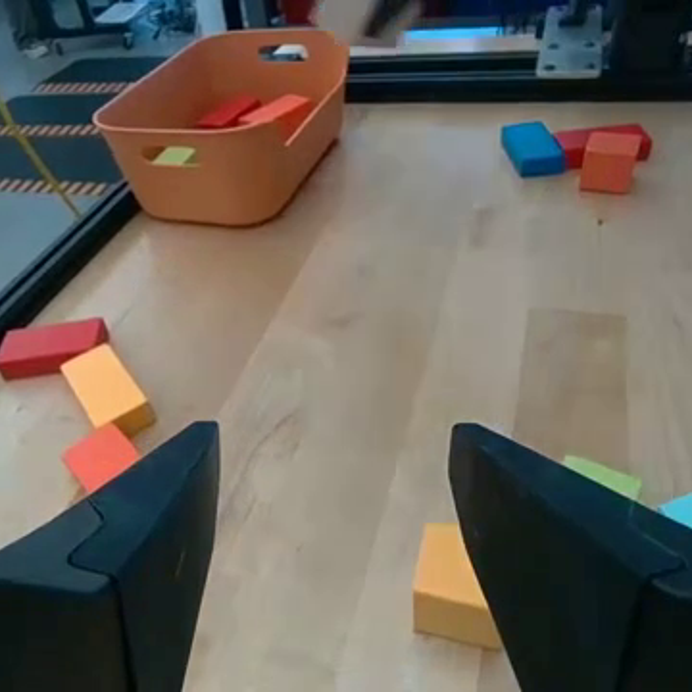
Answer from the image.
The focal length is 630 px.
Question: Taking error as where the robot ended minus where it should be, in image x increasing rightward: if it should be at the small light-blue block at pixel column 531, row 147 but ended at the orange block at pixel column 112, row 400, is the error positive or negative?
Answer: negative

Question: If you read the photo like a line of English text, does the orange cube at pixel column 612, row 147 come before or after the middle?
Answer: after

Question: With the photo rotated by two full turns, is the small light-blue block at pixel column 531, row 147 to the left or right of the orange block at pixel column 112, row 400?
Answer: right

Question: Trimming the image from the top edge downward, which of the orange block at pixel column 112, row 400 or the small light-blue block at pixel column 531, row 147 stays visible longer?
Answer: the orange block

